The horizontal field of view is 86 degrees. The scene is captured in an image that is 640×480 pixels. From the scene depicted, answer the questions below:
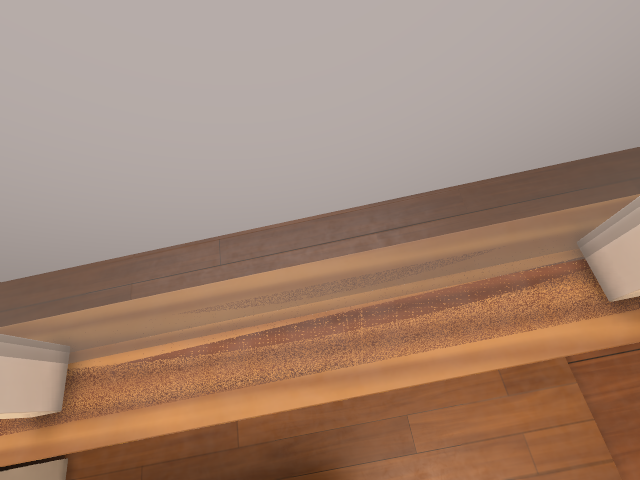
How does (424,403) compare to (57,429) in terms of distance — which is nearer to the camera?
(57,429)

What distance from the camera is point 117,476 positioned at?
127.0cm

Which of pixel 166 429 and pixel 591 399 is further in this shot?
pixel 591 399

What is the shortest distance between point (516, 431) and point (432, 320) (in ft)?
3.26

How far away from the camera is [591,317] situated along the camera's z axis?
1.644 feet

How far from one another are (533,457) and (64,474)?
1691mm

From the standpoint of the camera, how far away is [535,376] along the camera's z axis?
124.9 centimetres

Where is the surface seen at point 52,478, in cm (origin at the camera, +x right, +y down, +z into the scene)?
(-96.6, 86.2, 123.6)

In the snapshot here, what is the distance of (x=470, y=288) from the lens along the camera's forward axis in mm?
539

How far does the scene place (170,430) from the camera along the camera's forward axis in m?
0.50

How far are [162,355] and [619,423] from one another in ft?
5.02

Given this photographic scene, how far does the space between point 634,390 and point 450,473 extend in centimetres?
74.3

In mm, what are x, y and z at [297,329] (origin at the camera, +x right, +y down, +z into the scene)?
(-36, 142, 543)

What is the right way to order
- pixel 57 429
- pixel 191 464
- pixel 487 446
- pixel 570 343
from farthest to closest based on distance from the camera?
pixel 191 464 → pixel 487 446 → pixel 57 429 → pixel 570 343

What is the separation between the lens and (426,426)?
1223 mm

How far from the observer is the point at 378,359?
0.51 metres

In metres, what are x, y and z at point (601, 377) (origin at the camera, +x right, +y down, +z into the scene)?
(1.043, 0.509, 1.267)

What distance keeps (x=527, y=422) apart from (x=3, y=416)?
4.664 ft

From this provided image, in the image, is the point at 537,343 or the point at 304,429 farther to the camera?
the point at 304,429

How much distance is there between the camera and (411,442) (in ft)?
3.96

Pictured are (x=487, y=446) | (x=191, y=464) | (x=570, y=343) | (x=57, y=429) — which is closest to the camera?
(x=570, y=343)

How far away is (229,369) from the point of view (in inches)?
20.84

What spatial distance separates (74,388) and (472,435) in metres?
1.22
